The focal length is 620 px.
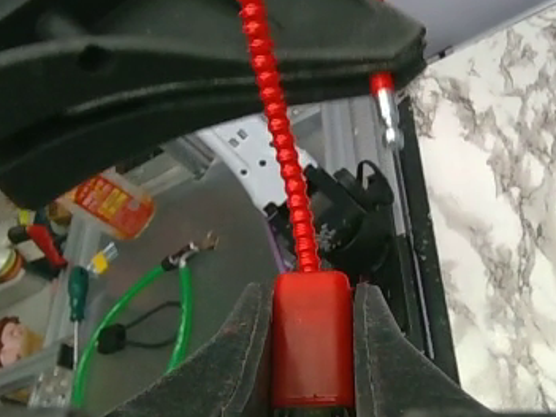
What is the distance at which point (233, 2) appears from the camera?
0.546ft

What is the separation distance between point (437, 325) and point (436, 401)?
516mm

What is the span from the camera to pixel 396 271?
0.615 m

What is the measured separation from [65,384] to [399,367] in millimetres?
849

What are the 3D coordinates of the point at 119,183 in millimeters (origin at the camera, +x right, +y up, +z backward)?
(-216, 35, -886)

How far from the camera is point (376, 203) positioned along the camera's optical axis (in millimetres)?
680

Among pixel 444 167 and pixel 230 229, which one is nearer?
pixel 444 167

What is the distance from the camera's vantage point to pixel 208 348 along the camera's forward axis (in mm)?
103

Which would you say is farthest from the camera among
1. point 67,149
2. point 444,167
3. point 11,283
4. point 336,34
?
point 11,283

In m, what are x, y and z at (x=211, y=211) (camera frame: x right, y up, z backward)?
(-0.088, -0.005, -0.860)

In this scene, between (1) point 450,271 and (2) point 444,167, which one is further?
(2) point 444,167

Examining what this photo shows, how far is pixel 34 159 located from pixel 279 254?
0.433 m

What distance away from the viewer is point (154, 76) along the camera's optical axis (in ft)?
0.538

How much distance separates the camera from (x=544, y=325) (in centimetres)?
50.4

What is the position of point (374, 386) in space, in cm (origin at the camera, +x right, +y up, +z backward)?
(1.3, -2.4, -8.4)

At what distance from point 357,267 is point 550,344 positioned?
203mm

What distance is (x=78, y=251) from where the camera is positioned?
102.5 cm

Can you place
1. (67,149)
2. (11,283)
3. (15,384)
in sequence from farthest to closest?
(11,283)
(15,384)
(67,149)

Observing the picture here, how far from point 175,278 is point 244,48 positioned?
69.6 centimetres

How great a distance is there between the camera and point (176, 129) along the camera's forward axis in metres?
0.181

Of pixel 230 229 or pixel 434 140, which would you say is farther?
pixel 230 229

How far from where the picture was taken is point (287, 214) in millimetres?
546

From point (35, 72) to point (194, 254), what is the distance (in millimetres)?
681
